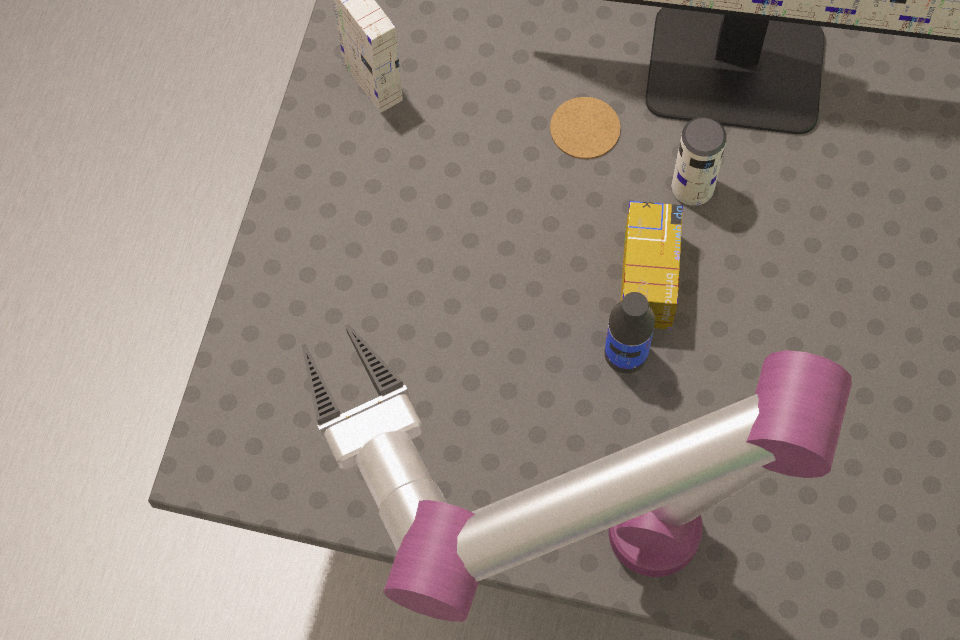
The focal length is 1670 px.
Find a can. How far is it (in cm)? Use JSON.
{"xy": [698, 161], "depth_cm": 197.4}
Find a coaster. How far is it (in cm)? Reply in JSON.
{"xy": [585, 128], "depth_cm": 212.2}
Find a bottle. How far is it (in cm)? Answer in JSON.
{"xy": [629, 333], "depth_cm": 189.3}
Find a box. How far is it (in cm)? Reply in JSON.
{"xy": [370, 50], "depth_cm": 201.2}
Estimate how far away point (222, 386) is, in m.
1.990
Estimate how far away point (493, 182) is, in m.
2.097
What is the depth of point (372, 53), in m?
2.012
